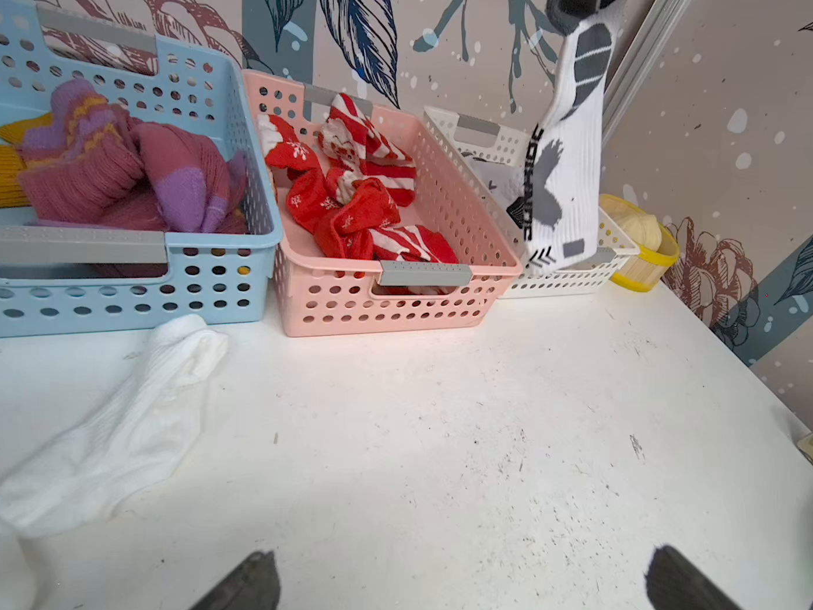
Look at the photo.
Is a left pan the correct fix for the plain white sock @ (123,431) being off-centre?

yes

If you cut the photo vertically between the plain white sock @ (123,431) and the white grey-patched sock @ (567,152), would the white grey-patched sock @ (567,152) be on the left-hand piece?

no

Would the white grey-patched sock @ (567,152) have to move rightward in the picture to reach its centre?

no

In a camera coordinate system whose z axis points into the scene, would the white grey-patched sock @ (567,152) sit at a lower z than the plain white sock @ (123,431)?

no

